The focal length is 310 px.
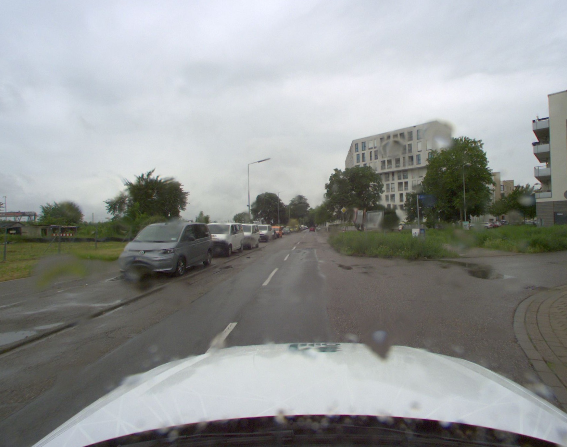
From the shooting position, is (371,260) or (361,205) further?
(361,205)

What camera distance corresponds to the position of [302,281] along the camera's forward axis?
28.2 feet

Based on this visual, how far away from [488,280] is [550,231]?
1073 cm

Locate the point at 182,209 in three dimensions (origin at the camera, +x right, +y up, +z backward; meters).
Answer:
(-17.91, 2.57, -58.54)

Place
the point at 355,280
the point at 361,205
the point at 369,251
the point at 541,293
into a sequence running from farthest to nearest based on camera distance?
the point at 361,205, the point at 369,251, the point at 355,280, the point at 541,293

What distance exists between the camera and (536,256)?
1186 centimetres

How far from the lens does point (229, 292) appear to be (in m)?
7.68

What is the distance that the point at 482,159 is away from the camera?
4607 cm

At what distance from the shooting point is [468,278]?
26.5 feet

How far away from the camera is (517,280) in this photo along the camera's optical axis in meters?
7.45

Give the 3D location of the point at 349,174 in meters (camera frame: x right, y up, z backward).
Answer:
(11.70, 8.52, -54.34)

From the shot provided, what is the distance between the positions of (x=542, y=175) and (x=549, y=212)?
4.40 m

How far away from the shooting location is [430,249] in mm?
13741

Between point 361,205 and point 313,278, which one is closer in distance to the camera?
point 313,278

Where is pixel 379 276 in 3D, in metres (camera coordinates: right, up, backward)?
(2.86, -1.54, -9.07)

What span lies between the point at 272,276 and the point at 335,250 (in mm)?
11451

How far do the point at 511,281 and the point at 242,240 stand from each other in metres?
16.2

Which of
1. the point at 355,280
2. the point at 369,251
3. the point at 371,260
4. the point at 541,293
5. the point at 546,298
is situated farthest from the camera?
the point at 369,251

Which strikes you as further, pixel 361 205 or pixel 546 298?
pixel 361 205

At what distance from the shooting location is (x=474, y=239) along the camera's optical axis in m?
18.2

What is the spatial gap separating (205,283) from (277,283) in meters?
2.61

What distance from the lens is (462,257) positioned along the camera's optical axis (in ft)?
42.7

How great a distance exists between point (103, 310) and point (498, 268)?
36.4ft
